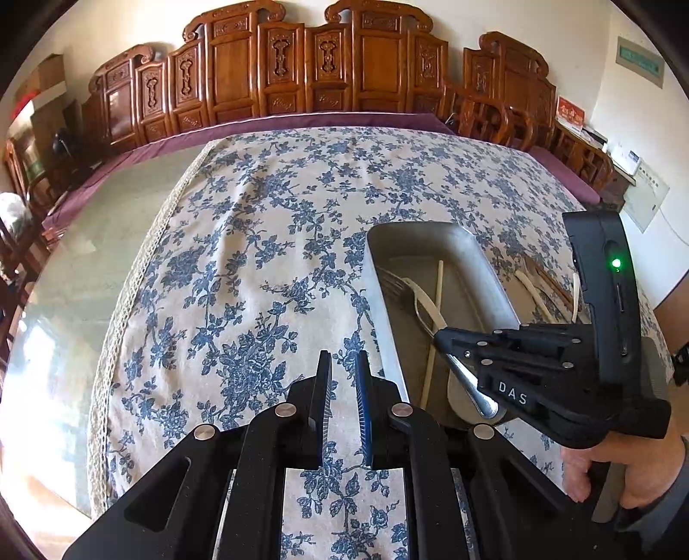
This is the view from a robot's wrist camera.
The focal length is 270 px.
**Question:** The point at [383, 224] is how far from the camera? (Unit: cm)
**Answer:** 26.4

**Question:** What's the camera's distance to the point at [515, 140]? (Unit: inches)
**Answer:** 30.1

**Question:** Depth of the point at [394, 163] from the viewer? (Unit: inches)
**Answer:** 18.4

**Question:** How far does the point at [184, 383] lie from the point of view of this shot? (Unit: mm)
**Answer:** 209

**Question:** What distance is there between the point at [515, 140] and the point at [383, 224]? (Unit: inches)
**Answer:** 38.5

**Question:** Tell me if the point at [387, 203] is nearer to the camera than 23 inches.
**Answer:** yep

